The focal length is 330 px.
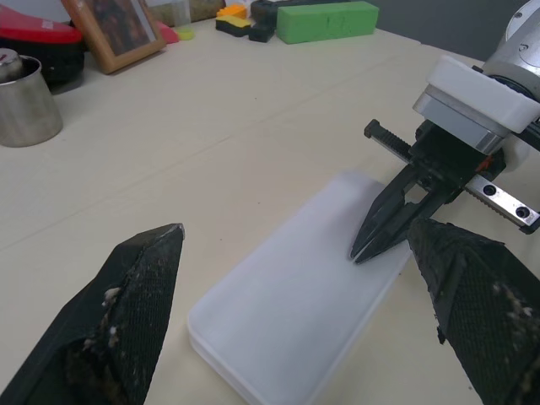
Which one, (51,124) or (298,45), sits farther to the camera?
(298,45)

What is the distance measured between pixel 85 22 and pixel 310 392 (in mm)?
527

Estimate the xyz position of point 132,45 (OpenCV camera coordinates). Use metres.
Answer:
(-0.212, -0.251, 0.519)

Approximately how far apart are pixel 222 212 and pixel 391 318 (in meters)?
0.158

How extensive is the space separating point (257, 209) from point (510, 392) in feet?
0.799

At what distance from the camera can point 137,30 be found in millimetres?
528

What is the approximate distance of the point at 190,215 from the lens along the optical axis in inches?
11.48

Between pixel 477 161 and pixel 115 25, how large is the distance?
1.720 feet

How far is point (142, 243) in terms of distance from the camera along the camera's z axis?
7.7cm

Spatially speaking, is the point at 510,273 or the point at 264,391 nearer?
the point at 510,273

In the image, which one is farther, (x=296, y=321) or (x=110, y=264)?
(x=296, y=321)

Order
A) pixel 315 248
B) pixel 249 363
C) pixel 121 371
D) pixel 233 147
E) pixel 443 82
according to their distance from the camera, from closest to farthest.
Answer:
pixel 121 371 < pixel 443 82 < pixel 249 363 < pixel 315 248 < pixel 233 147

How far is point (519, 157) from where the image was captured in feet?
0.741

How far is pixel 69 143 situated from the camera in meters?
0.367

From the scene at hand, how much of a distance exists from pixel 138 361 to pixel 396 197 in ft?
0.660

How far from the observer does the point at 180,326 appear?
0.221 metres

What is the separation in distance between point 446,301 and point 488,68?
0.542 ft

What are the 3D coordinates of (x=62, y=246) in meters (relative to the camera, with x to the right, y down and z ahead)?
(-0.165, 0.033, 0.266)

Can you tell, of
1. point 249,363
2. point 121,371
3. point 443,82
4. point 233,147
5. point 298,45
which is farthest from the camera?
point 298,45

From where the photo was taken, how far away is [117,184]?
0.321 meters

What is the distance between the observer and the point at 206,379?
20.0 cm

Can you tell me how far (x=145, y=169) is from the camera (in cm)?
33.7

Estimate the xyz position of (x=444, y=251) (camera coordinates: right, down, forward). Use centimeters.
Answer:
(4.4, 1.1, 8.3)
